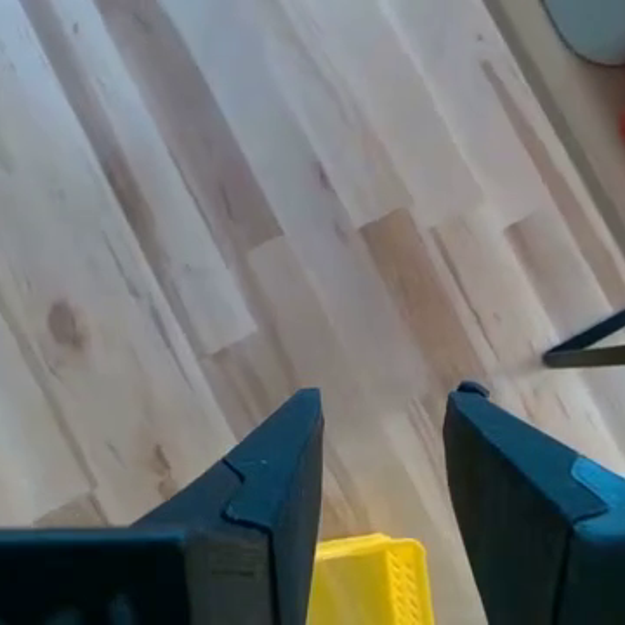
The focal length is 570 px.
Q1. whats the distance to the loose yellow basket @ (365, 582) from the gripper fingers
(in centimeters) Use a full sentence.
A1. The loose yellow basket @ (365, 582) lies roughly 26.5 centimeters from the fingertips.

